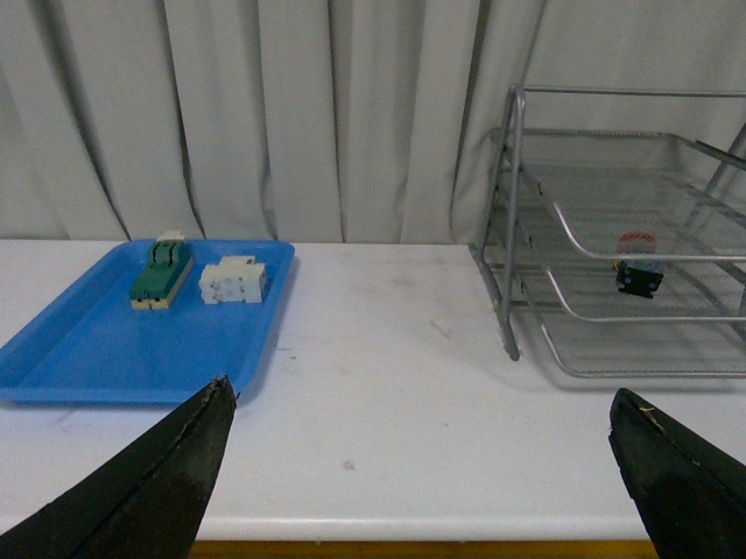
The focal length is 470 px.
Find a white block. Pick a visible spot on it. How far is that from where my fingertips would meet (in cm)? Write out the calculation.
Where the fingertips would meet: at (413, 384), depth ≈ 10.2 cm
White block: at (232, 282), depth ≈ 56.9 cm
Forward = object depth − fingertip depth = 56.9 − 10.2 = 46.7 cm
Right of the fingertips ≈ -18.0 cm
Down from the fingertips ≈ -2.6 cm
Total distance = √(forward² + right² + down²) = √(46.7² + (-18.0)² + (-2.6)²) = 50.1 cm
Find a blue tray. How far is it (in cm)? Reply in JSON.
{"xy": [106, 349], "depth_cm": 51.6}
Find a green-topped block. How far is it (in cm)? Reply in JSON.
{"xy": [162, 274], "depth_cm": 58.9}
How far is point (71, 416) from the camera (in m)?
0.440
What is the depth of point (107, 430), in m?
0.422
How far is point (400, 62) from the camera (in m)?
0.586
